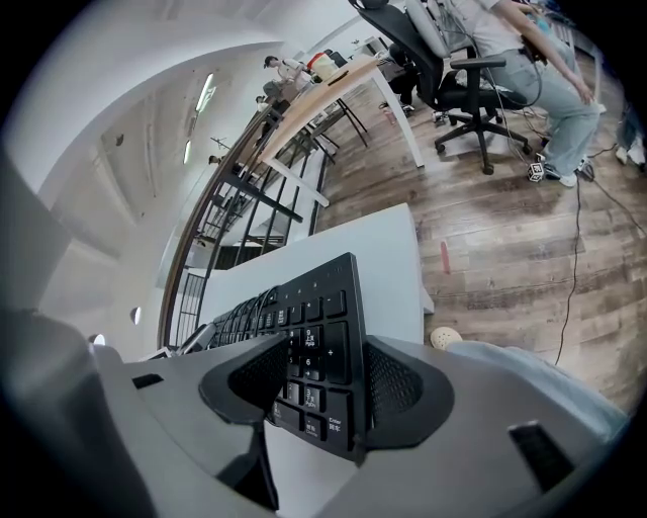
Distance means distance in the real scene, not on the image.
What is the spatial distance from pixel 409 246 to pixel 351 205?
4.041 ft

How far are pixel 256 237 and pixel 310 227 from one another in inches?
159.37

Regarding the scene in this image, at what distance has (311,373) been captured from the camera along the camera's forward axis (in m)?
0.097

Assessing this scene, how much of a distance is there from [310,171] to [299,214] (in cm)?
68.0

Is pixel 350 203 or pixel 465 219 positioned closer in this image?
pixel 465 219

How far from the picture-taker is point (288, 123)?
761 millimetres

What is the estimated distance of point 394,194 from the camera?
971mm

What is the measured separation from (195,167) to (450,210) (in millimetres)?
7665

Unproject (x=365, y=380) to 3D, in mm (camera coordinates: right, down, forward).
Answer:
(24, 72, 77)

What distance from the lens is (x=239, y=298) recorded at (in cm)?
30.8

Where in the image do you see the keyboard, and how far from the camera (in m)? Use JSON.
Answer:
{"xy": [313, 303], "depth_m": 0.112}

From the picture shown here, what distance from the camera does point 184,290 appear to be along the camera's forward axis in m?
4.190

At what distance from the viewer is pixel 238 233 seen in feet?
14.088

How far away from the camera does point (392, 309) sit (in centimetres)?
10.1

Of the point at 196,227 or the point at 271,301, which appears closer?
the point at 271,301

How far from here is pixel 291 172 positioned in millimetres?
1125

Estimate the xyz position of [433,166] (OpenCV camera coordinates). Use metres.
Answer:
(0.717, -0.635, 0.809)

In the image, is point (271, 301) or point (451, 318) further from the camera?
point (451, 318)
